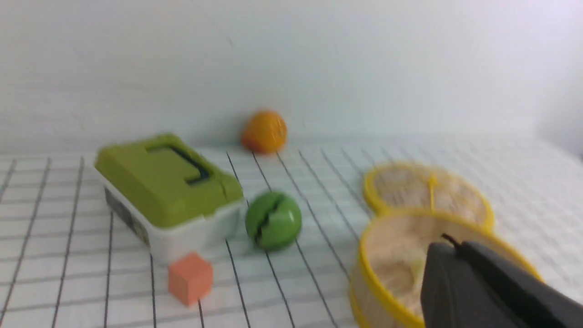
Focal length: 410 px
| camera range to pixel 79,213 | 58.5 centimetres. |
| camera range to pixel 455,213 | 69.4 centimetres. |
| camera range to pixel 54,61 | 65.4 centimetres. |
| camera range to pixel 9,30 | 61.4 centimetres. |
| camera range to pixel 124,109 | 72.4 centimetres. |
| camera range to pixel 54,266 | 49.1 centimetres. |
